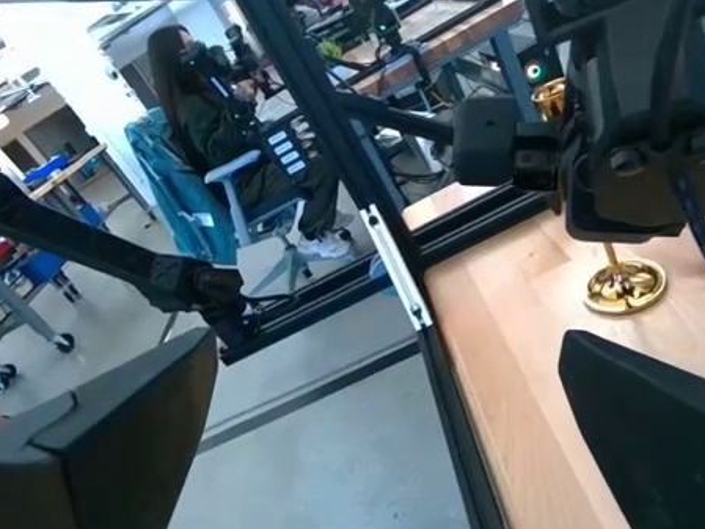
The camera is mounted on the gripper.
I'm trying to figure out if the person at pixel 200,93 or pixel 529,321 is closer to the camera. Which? pixel 529,321
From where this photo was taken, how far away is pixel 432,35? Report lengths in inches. 67.4 inches
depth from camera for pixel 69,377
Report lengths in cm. 318.1 centimeters
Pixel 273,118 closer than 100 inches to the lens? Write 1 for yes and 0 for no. 1
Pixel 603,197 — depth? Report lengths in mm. 224 millimeters
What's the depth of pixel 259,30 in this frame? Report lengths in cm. 49.3 centimeters
